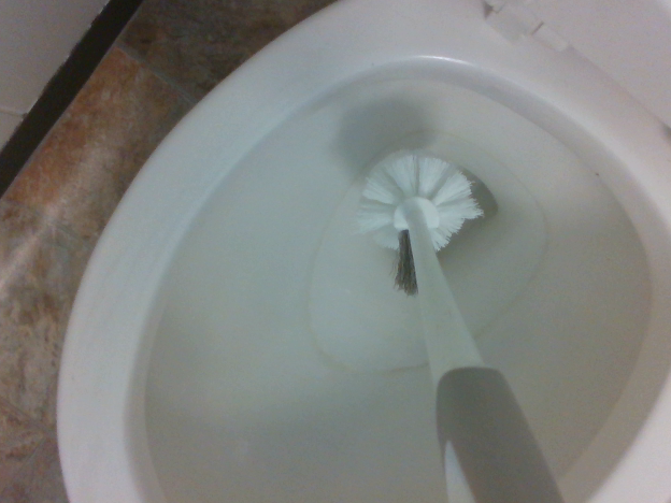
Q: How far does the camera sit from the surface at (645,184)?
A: 14.0 in
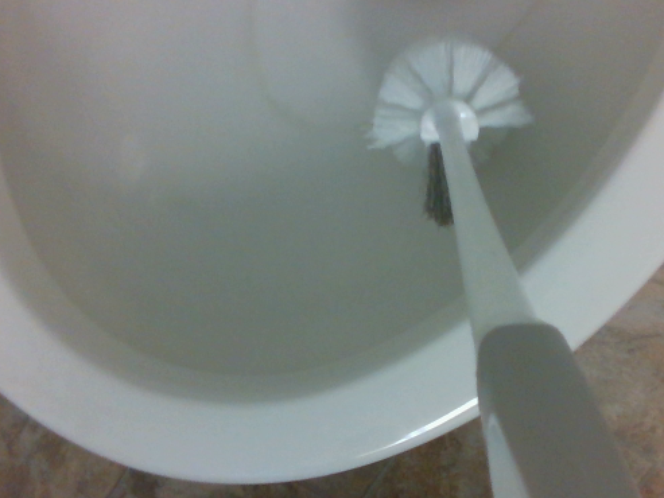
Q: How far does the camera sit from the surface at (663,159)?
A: 13.0 in
